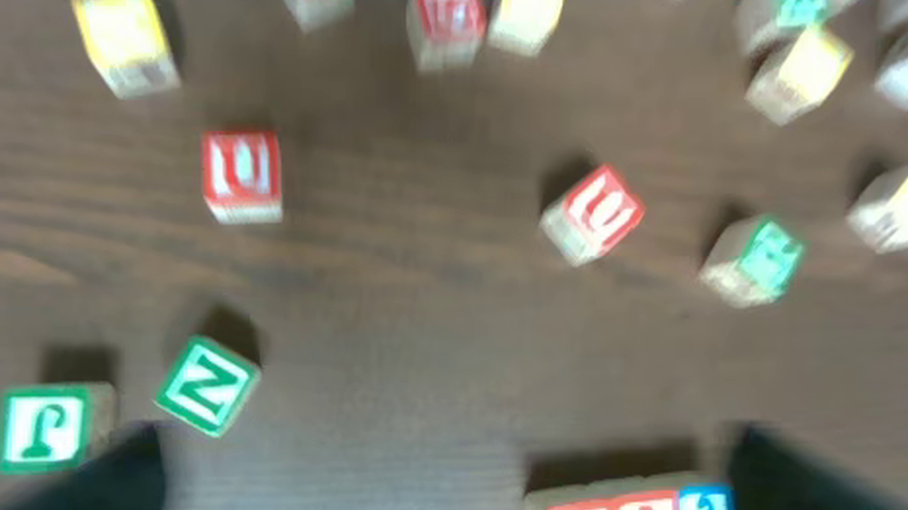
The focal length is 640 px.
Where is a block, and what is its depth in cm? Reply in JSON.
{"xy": [114, 8], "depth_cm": 26.7}
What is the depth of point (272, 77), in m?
0.308
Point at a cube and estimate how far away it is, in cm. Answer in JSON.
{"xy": [239, 153], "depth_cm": 26.7}
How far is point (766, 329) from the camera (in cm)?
33.3
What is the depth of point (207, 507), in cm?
26.6
